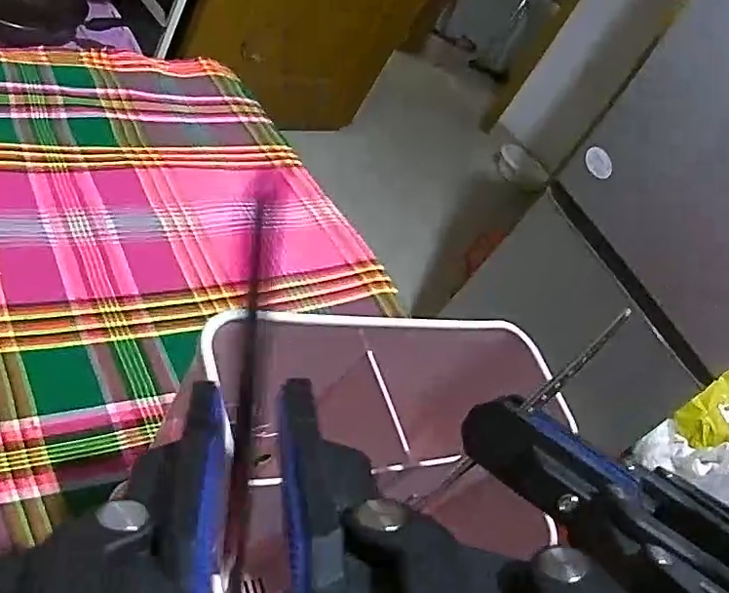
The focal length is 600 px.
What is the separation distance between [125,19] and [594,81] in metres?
2.150

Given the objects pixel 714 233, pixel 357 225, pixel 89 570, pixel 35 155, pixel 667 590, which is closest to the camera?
pixel 89 570

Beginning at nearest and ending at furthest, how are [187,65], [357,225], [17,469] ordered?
[17,469], [187,65], [357,225]

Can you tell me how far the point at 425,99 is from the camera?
2.876 meters

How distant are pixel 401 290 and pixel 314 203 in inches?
48.72

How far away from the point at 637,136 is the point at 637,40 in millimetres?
1832

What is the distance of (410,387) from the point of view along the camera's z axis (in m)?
0.244

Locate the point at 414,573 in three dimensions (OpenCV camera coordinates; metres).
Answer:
(0.007, 0.034, 0.068)

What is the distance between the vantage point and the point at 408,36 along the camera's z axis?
3087mm

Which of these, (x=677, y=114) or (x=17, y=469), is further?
(x=677, y=114)

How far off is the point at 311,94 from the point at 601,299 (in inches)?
48.43

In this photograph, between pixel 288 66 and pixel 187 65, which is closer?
pixel 187 65

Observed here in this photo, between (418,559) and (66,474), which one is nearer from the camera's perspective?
(418,559)

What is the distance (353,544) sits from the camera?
0.076 metres

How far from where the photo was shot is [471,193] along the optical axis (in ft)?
7.835

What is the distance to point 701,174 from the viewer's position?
2.947ft

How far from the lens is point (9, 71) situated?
395 millimetres

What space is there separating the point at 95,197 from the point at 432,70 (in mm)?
3239

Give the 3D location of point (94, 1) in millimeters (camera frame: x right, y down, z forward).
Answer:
(-658, -743, 1263)

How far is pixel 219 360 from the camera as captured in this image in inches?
7.01

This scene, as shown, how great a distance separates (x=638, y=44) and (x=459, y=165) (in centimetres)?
105.0

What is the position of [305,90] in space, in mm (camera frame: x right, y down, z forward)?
(-177, -661, 1847)

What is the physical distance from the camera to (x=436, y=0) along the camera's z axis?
304.3 cm
